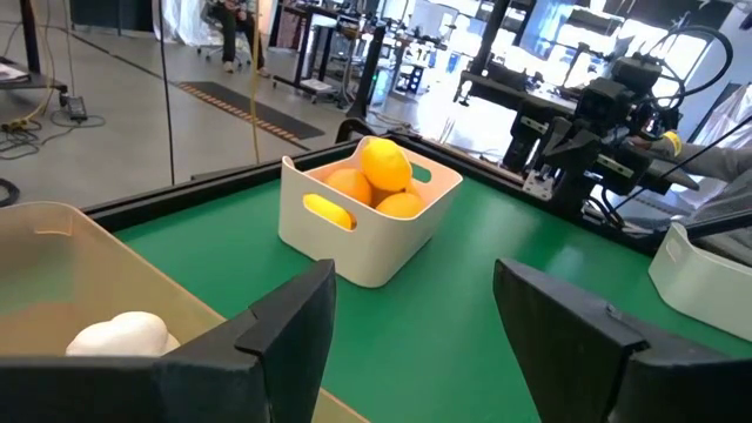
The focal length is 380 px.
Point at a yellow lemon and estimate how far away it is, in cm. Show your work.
Position in the image: (384, 165)
Edges: (365, 145), (406, 186)
Size in pixels = √((406 − 365)² + (186 − 145)²) = 58 px
Real size ≈ 6.4 cm
Distance = focal length × real size ÷ size in pixels = 380 × 6.4 ÷ 58 = 41.9 cm
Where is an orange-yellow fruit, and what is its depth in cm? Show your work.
Position in the image: (348, 181)
Edges: (333, 173), (370, 191)
Size in pixels = √((370 − 333)² + (191 − 173)²) = 41 px
Real size ≈ 4.6 cm
Distance = focal length × real size ÷ size in pixels = 380 × 4.6 ÷ 41 = 42.6 cm
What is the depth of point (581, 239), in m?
0.621
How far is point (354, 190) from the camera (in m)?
0.406
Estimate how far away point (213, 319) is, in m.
0.190
